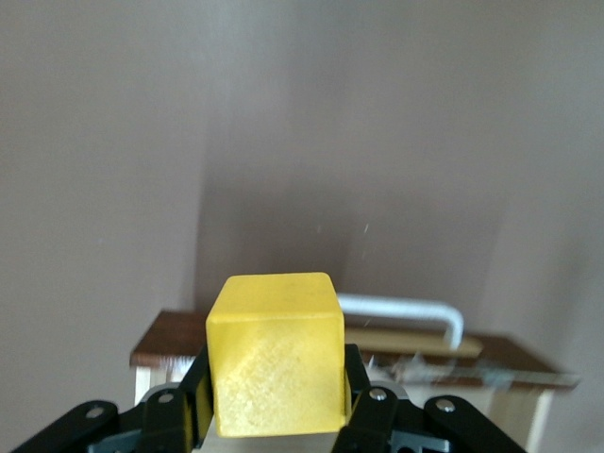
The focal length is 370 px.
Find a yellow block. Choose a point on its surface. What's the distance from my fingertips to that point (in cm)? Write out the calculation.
Where the fingertips would meet: pixel (280, 360), depth ≈ 16.4 cm
Yellow block: pixel (274, 326), depth ≈ 13.3 cm
Ahead = object depth − fingertip depth = 13.3 − 16.4 = -3.1 cm
Right of the fingertips ≈ 0.0 cm
Down from the fingertips ≈ -2.4 cm
Straight-line distance = √(ahead² + right² + down²) = √((-3.1)² + 0.0² + (-2.4)²) = 3.9 cm
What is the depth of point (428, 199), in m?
0.418
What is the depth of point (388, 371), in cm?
26.0
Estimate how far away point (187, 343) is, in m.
0.254
